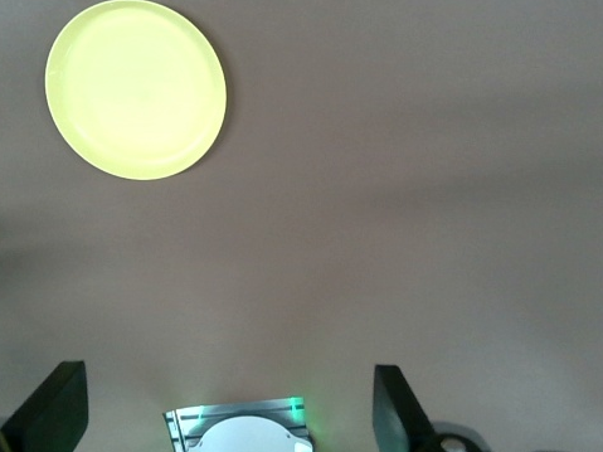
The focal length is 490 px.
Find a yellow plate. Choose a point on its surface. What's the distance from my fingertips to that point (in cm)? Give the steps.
Where the fingertips would meet: at (235, 377), depth ≈ 16.4 cm
Yellow plate: at (134, 74), depth ≈ 50.3 cm
Ahead = object depth − fingertip depth = 50.3 − 16.4 = 33.9 cm
Right of the fingertips ≈ -12.7 cm
Down from the fingertips ≈ -18.9 cm
Total distance = √(ahead² + right² + down²) = √(33.9² + (-12.7)² + (-18.9)²) = 40.8 cm
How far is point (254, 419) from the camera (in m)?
0.67
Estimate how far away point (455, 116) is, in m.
0.53
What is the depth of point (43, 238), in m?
0.58
